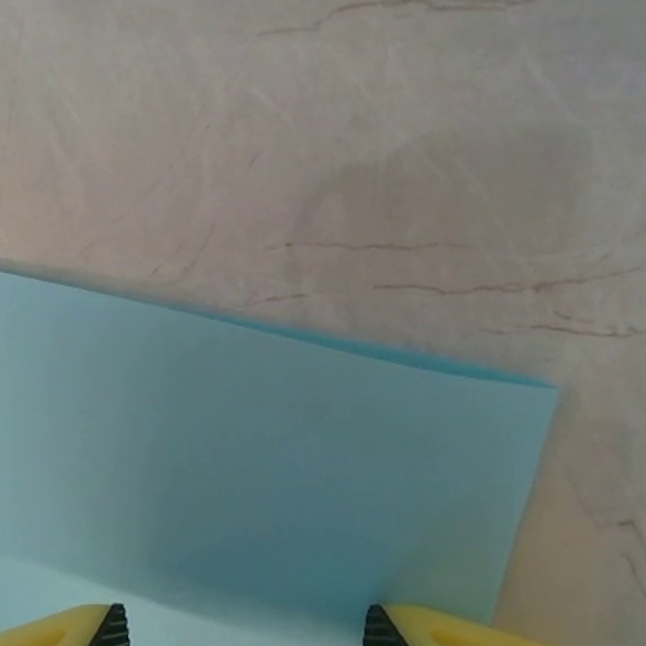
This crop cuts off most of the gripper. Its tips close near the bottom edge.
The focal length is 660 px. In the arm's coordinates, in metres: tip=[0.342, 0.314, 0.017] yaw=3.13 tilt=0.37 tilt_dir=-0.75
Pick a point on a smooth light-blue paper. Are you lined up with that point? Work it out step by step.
Smooth light-blue paper: pixel (253, 480)
Where the gripper would land: (257, 616)
Error right in the picture ≈ 0.000 m
Error up in the picture ≈ 0.022 m
Picture right, in the arm's axes = (cos(yaw), sin(yaw)) = (cos(3.13), sin(3.13)) = (-1.000, 0.012)
Picture up, in the arm's axes = (-sin(yaw), cos(yaw)) = (-0.012, -1.000)
Move = error right × picture right + error up × picture up = 0.000 × (-1.000, 0.012) + 0.022 × (-0.012, -1.000) = (0.000, -0.022) m
New position = tip + move = (0.342, 0.314) + (0.000, -0.022) = (0.342, 0.292) m
Length of the move = √(0.000² + (-0.022)²) = 0.022 m
Lined up (within 0.02 m)? 0.022 ≥ 0.02, so no
